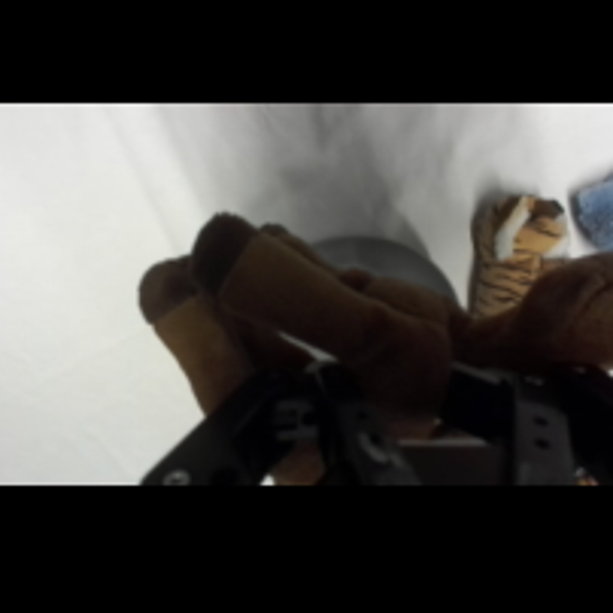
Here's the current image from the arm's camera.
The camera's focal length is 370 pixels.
Measured from the camera, point [31, 350] is 37.9 cm away.
The estimated distance from point [587, 223] to point [31, 350] is 53.6 cm.
The z-distance from the camera to point [144, 453] is 42.3 cm.
In this image, the depth of point [262, 150] is roughly 30.4 cm.
The distance between the lens and point [74, 423] is 41.0 cm.
